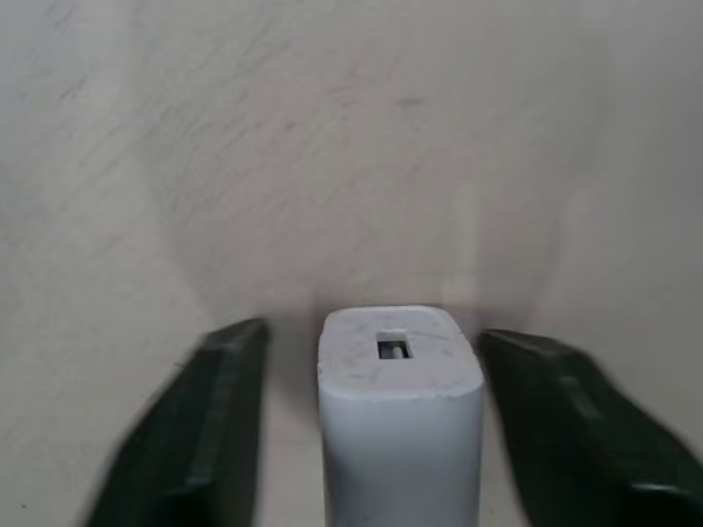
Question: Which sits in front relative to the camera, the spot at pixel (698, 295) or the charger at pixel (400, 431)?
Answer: the charger at pixel (400, 431)

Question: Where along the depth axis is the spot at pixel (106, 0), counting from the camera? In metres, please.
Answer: 0.090 m

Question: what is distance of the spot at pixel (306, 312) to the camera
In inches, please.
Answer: 4.2 in

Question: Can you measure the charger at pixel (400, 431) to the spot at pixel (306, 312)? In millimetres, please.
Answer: 35 mm

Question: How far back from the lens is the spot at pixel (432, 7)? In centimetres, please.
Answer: 9.1 cm

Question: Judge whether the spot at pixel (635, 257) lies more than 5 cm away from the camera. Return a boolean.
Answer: true

